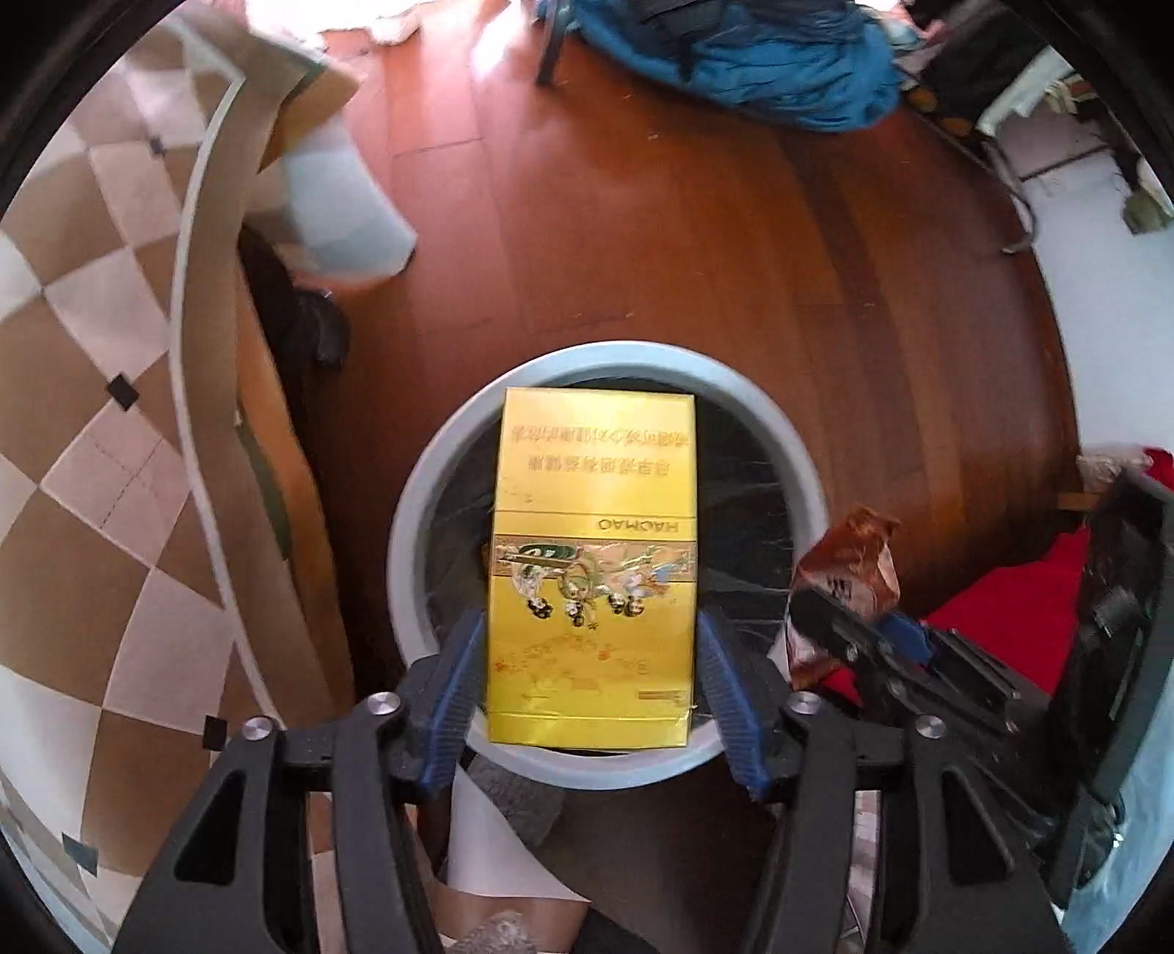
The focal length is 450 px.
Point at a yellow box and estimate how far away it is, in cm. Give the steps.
Position in the image: (593, 577)
Edges: (491, 565), (695, 573)
Span in pixels = sqrt((695 - 491)^2 + (573 - 565)^2) = 204 px
Physical span ≈ 5.4 cm
Distance = focal length * physical span / span in pixels = 450 * 5.4 / 204 = 11.9 cm
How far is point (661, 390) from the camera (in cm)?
24.0
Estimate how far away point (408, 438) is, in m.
0.45
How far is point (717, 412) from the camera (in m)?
0.25
